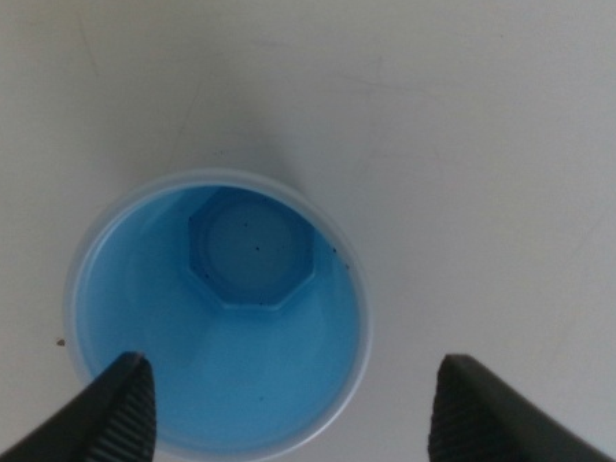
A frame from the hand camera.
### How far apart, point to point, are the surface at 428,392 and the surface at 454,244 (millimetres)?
Approximately 56 millimetres.

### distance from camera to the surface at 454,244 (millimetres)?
Roughly 222 millimetres from the viewpoint.

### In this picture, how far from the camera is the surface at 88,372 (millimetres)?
152 millimetres from the camera.

